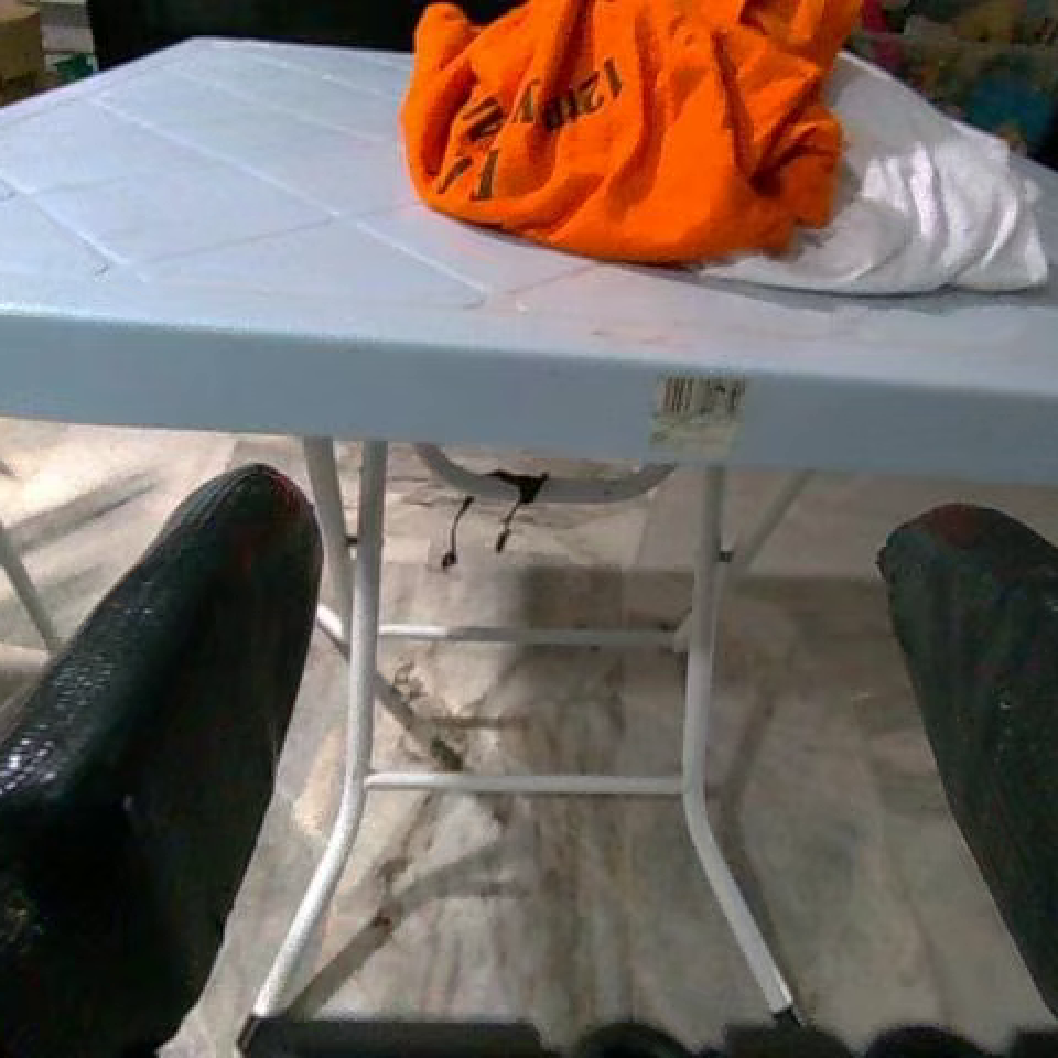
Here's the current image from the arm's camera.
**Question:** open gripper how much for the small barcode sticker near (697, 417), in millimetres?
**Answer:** The small barcode sticker near (697, 417): about 31 millimetres.

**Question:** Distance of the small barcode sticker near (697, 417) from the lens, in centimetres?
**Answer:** 32.4 centimetres from the camera.

